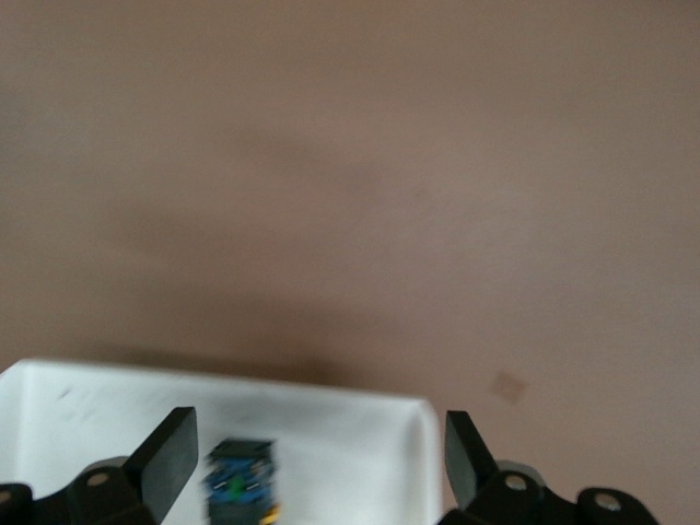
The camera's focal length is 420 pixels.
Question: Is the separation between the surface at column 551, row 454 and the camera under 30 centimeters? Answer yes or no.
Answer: no

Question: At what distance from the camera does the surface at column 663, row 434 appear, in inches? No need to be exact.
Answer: about 15 inches

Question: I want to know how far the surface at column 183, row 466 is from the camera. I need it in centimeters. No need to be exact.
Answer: about 14 centimeters

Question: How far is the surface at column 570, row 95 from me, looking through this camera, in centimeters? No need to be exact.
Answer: about 39 centimeters

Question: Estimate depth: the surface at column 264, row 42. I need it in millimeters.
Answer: about 396 millimeters

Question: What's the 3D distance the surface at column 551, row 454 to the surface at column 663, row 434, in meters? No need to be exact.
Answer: about 0.10 meters

